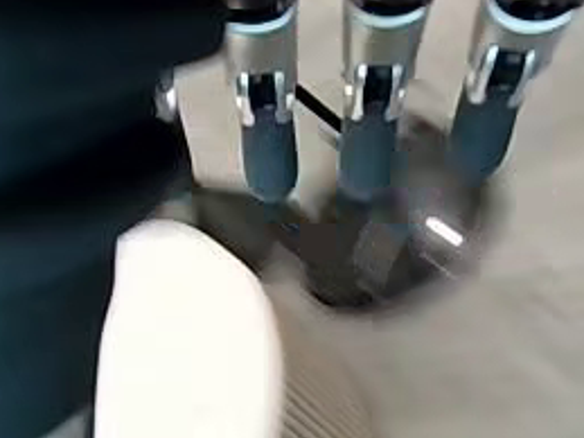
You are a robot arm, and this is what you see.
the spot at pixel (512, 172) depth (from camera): 102.6 cm
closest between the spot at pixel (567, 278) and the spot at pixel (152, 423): the spot at pixel (152, 423)
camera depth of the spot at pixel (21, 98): 4.5 cm
